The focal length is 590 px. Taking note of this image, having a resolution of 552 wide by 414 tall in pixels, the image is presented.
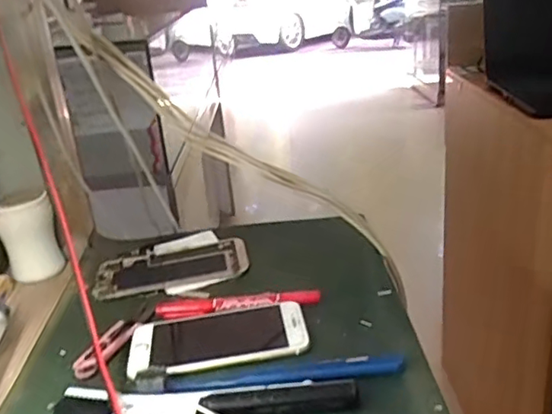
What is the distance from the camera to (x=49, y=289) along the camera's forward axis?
0.555 meters

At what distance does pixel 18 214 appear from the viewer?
0.561 m

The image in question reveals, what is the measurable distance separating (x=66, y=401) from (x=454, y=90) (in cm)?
103.1

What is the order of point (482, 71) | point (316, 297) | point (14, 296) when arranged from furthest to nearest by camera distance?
point (482, 71) → point (14, 296) → point (316, 297)

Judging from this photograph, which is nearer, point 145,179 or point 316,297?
point 316,297

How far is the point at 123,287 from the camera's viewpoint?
54.9 cm

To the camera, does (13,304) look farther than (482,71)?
No

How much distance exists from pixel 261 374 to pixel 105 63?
0.263 meters

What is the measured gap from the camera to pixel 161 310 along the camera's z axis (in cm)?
49.9

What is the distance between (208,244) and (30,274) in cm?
17.5

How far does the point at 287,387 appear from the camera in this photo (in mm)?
389

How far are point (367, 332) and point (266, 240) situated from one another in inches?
9.21

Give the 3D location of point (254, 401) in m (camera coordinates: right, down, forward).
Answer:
(-0.014, 0.126, 0.381)

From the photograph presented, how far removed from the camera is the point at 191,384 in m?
0.415

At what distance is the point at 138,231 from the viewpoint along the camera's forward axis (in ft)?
2.098

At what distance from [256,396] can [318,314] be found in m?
0.114

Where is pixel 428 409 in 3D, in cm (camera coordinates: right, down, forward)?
(9.7, 12.9, 37.2)

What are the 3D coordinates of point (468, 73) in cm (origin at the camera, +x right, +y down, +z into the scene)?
(39.2, -27.2, 118.3)

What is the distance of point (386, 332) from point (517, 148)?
1.809ft

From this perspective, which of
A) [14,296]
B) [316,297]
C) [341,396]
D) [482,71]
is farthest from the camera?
[482,71]

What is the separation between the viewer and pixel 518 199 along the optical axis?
0.946 m

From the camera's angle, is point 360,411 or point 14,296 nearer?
point 360,411

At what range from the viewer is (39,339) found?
491mm
